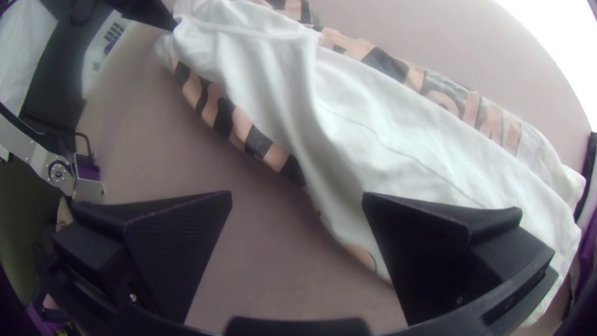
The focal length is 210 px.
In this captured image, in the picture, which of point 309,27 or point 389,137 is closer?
point 389,137

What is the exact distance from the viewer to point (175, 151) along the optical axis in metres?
0.216

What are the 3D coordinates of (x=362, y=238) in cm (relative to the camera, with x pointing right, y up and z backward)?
(4.6, -7.1, -14.2)

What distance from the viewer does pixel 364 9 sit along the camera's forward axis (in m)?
0.200

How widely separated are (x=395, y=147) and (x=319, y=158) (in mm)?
49

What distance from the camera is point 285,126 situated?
0.478ft

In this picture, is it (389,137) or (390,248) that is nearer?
(390,248)

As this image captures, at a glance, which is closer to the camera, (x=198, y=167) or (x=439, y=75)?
(x=439, y=75)

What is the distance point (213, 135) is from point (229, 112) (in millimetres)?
58

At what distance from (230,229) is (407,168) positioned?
0.160 metres

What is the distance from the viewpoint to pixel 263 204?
0.180 m

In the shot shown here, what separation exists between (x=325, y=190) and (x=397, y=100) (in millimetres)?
85

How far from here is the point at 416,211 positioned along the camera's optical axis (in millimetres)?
61

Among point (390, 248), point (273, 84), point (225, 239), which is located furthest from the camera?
point (225, 239)

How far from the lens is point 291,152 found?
0.492 feet

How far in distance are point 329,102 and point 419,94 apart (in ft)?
0.242

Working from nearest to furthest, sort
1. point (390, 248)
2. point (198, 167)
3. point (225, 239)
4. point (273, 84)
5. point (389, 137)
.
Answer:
point (390, 248) < point (389, 137) < point (273, 84) < point (225, 239) < point (198, 167)

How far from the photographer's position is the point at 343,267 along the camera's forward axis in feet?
0.503

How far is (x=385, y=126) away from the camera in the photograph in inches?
5.26

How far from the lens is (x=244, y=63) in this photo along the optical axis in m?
0.159

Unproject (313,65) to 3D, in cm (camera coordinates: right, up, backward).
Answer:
(1.0, 5.5, -14.6)

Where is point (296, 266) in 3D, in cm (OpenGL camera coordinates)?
(-0.2, -10.6, -16.2)

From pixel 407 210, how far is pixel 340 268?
119 mm
